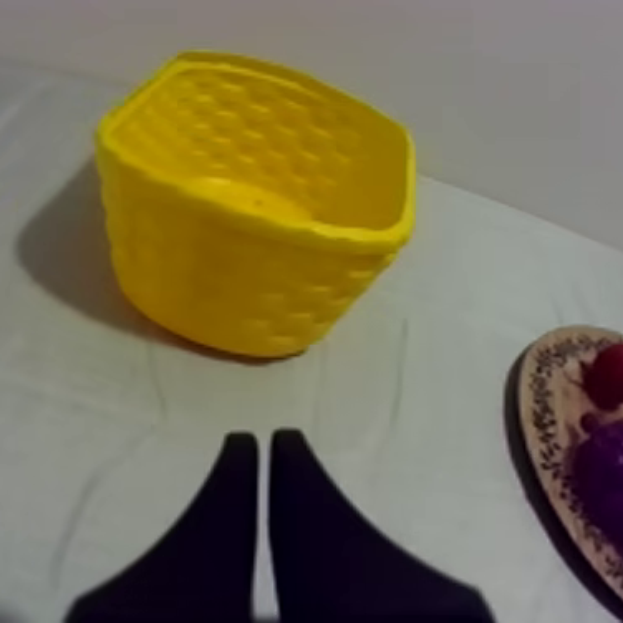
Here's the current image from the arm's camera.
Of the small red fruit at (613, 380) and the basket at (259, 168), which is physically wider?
the basket
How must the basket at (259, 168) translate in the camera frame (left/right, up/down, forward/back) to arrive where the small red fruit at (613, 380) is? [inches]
11.3 inches to the right; 7.0 inches down; 3.1 inches back
